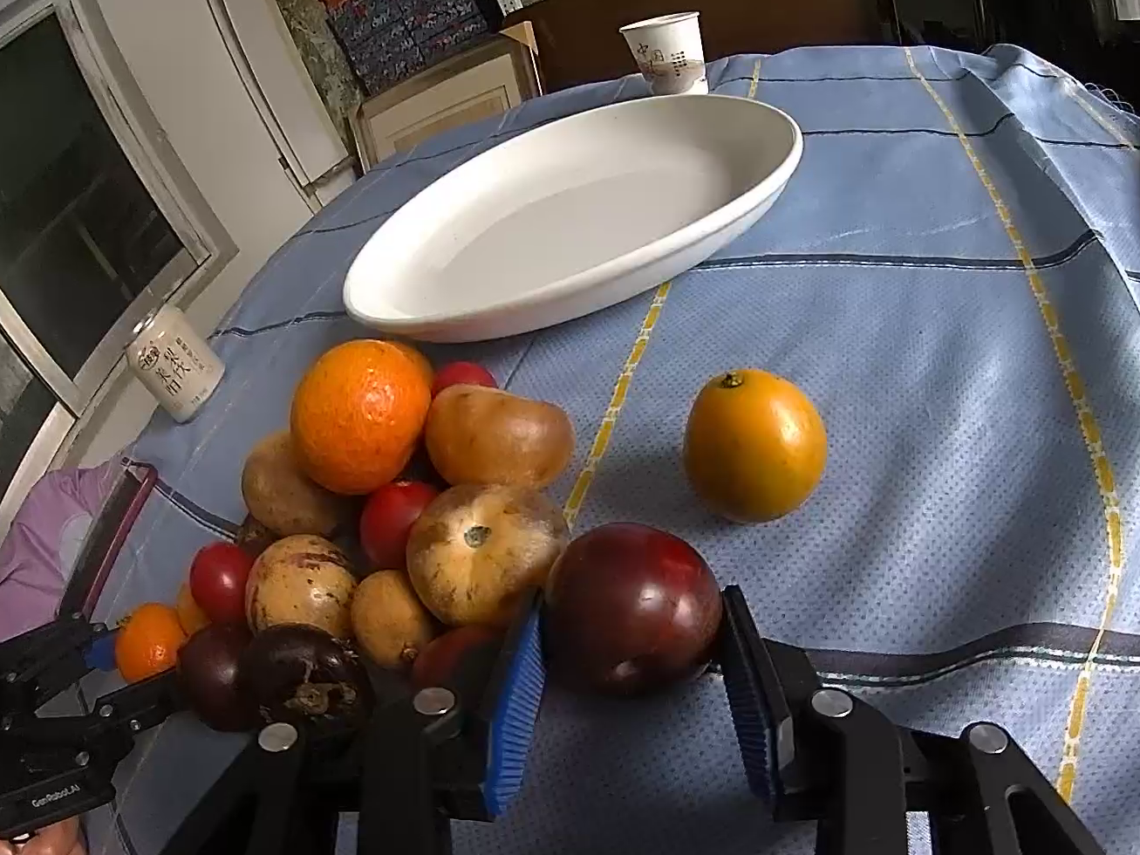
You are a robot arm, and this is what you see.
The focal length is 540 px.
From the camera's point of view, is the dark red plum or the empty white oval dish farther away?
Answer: The empty white oval dish
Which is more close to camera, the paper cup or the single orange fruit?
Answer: The single orange fruit
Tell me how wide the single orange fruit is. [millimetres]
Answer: 36 mm
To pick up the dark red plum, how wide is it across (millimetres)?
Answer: 37 mm
